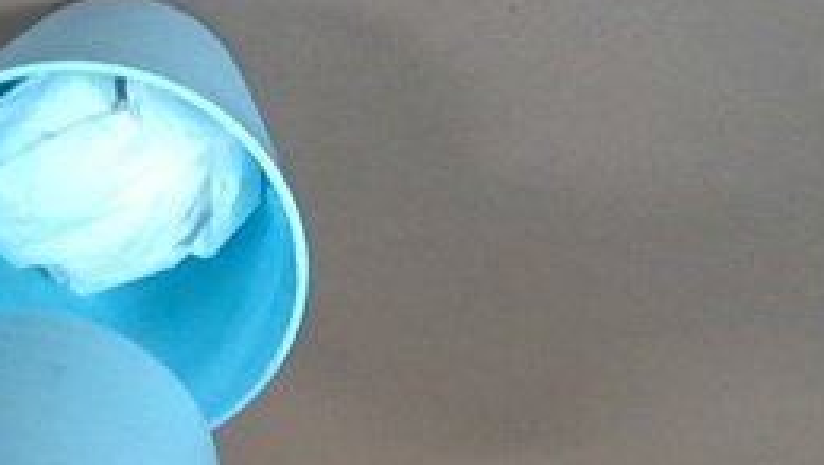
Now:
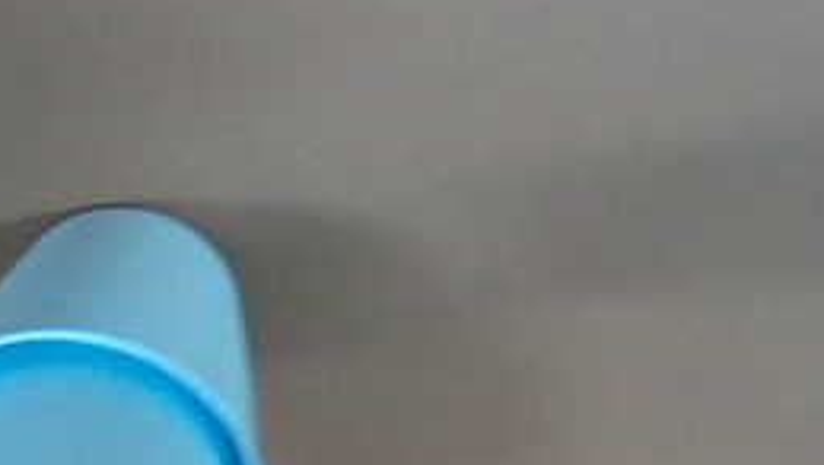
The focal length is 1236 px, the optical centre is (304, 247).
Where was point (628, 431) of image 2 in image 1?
[657, 276]
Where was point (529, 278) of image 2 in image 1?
[565, 95]
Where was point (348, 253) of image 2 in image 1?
[370, 58]
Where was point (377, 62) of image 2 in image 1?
out of view
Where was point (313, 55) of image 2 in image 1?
out of view
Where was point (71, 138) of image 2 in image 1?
out of view
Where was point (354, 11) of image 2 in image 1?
out of view
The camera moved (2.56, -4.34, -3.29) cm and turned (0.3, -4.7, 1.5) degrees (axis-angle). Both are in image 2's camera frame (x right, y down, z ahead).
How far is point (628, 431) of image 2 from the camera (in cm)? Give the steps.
Match in image 1: (657, 276)
Lens distortion: small
Without the rotation = (657, 276) rotated by (-0.3, 4.7, -1.5) degrees = (770, 273)
Shift in y = 273 − 431 = -158 px
Pixels from centre = 273 − 247 = 26 px
Depth = (focal length × move down − pixels from centre × move ahead) ÷ shift = (1236 × (-4.34) − 26 × (-3.29)) ÷ (-158) = (-5364.24 − (-85.54)) ÷ (-158) = -5278.7 ÷ (-158) = 33.4 cm
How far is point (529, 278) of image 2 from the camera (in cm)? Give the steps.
Match in image 1: (565, 95)
Lens distortion: small
Without the rotation = (565, 95) rotated by (-0.3, 4.7, -1.5) degrees = (669, 90)
Shift in y = 90 − 278 = -188 px
Pixels from centre = 90 − 247 = -157 px
Depth = (focal length × move down − pixels from centre × move ahead) ÷ shift = (1236 × (-4.34) − (-157) × (-3.29)) ÷ (-188) = (-5364.24 − 516.53) ÷ (-188) = -5880.77 ÷ (-188) = 31.3 cm
